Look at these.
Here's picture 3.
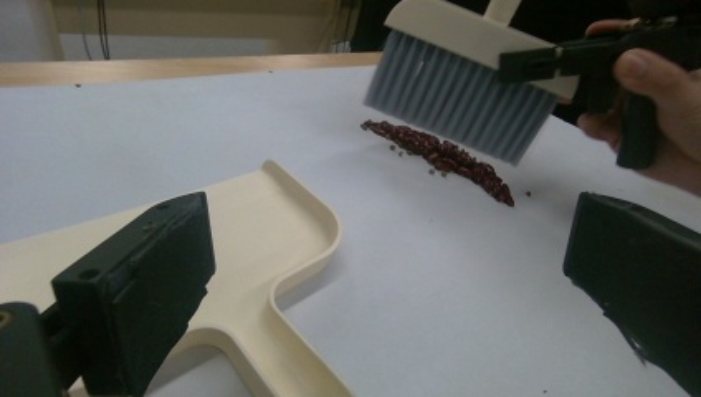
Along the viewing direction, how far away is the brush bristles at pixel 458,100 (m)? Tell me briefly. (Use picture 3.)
Close to 0.301 m.

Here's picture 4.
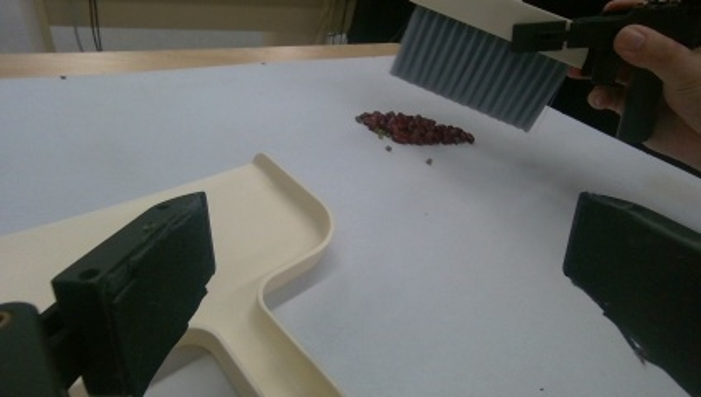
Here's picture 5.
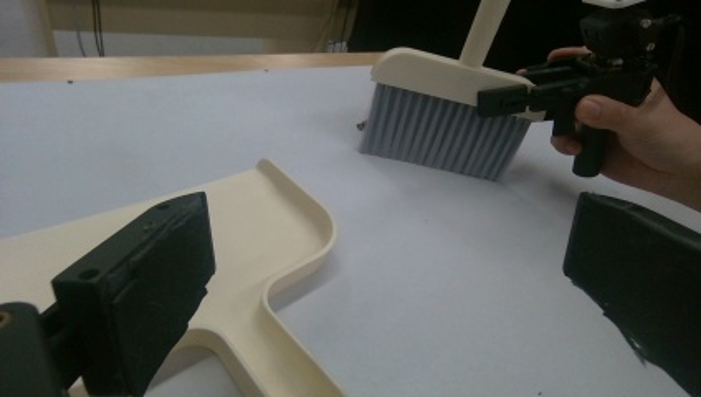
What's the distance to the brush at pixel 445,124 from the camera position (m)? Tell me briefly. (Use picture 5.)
Roughly 0.332 m.

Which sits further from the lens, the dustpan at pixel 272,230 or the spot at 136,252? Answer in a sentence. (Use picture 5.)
The dustpan at pixel 272,230 is further.

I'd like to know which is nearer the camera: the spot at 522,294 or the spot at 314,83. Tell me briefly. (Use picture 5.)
The spot at 522,294, by the look of it.

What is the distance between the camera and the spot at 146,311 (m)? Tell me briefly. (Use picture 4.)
0.064 m.

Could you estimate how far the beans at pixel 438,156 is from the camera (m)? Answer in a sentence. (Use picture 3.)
It's 0.365 m away.

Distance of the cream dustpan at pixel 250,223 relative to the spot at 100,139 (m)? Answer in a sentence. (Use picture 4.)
I get 0.134 m.

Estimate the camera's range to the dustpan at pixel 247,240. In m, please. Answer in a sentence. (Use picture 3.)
The depth is 0.219 m.

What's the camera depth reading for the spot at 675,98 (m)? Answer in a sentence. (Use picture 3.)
It's 0.244 m away.

